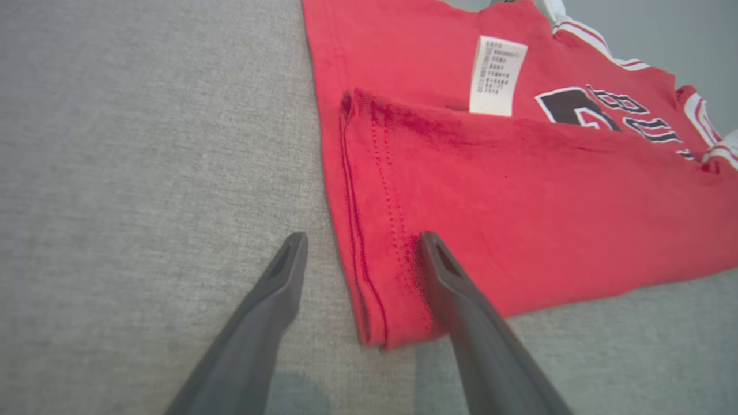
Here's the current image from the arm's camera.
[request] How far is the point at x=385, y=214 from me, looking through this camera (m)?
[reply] Roughly 0.104 m from the viewpoint.
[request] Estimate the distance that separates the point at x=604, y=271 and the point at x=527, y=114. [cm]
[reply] About 9.3 cm.
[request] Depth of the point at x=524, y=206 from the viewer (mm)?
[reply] 124 mm, roughly.
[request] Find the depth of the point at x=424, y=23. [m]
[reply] Its depth is about 0.201 m.
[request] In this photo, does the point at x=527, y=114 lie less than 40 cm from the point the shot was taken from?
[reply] yes
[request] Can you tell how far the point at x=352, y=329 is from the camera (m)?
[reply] About 0.089 m.
